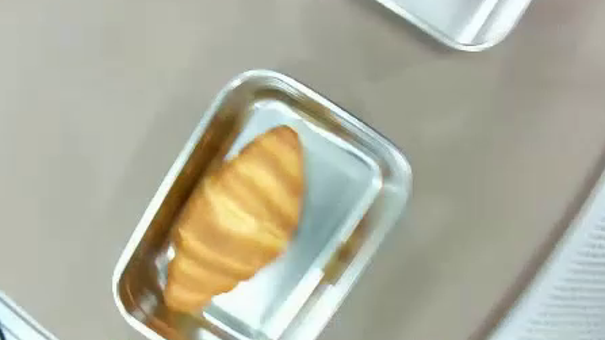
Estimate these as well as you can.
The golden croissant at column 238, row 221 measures 6.5 centimetres across.
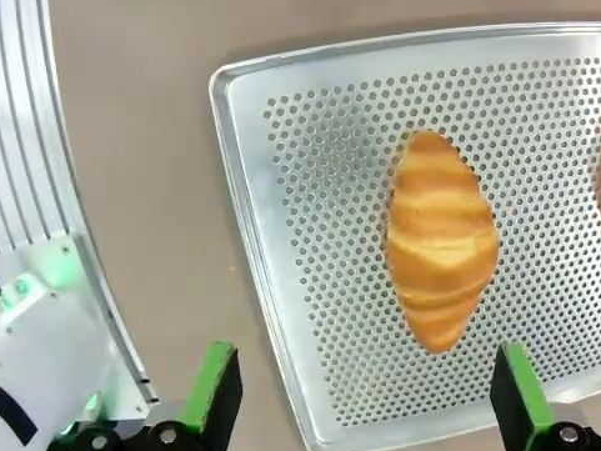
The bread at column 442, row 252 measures 6.7 centimetres across.
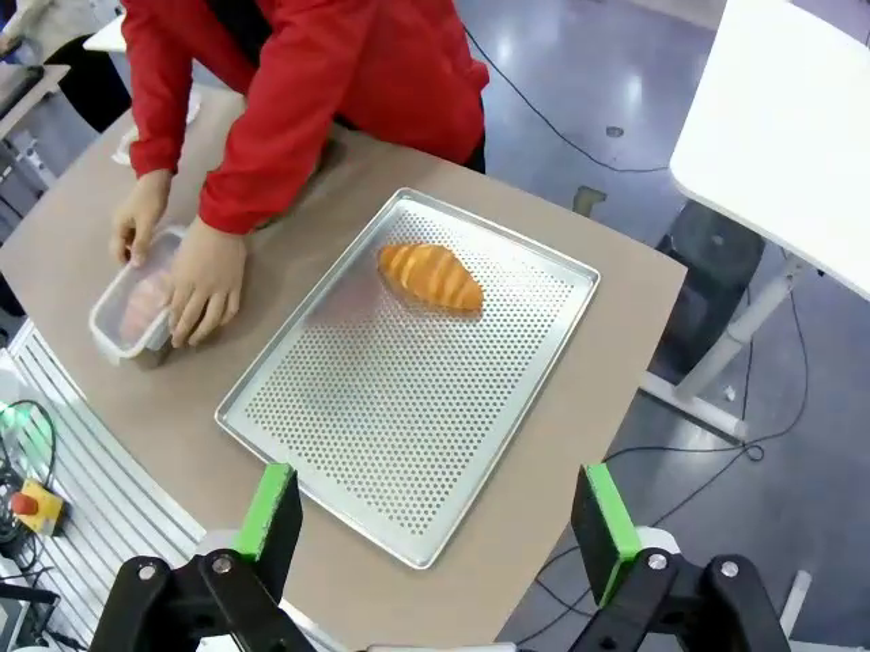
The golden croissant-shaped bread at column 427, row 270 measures 6.7 centimetres across.
